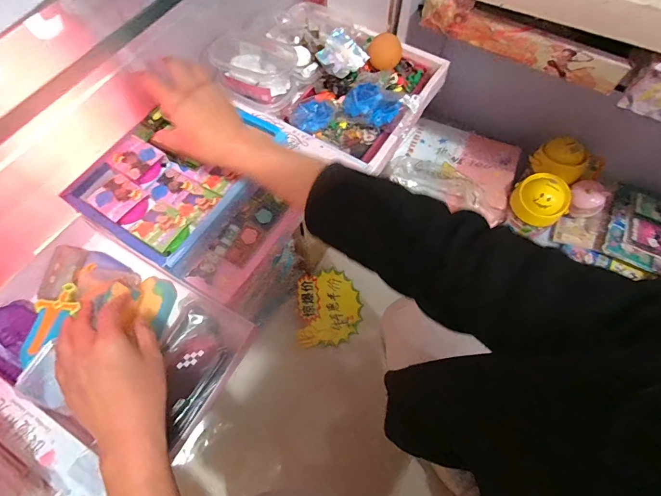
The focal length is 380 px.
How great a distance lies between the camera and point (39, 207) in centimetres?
47.6

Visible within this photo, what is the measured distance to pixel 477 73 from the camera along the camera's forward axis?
3.008 feet

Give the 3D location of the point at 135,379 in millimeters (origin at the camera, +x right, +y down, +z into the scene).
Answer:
(-163, 110, 314)

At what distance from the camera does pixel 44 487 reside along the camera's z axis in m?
0.341

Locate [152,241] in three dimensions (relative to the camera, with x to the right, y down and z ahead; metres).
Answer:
(-0.194, -0.007, 0.409)

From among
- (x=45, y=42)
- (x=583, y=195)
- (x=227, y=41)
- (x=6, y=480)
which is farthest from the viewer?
(x=583, y=195)

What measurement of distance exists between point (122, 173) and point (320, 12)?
0.451 meters

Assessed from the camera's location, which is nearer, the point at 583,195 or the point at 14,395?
the point at 14,395

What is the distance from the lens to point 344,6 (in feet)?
2.079

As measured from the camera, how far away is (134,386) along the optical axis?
310 millimetres

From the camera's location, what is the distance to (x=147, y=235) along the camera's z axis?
1.353 ft

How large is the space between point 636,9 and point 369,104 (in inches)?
12.54

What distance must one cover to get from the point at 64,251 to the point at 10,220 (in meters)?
0.075

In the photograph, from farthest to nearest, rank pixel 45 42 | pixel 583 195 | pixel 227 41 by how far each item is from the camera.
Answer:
pixel 583 195 → pixel 227 41 → pixel 45 42

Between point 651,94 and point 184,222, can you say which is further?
point 651,94

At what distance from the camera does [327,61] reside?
56.4 centimetres

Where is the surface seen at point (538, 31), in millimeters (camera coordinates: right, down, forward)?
(272, -282, 490)

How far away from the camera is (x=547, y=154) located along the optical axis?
0.807 metres

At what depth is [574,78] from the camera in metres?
0.521

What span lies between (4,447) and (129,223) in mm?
249

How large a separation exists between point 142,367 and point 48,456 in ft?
0.477

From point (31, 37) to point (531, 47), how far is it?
0.580 meters

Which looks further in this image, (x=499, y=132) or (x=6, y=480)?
(x=499, y=132)
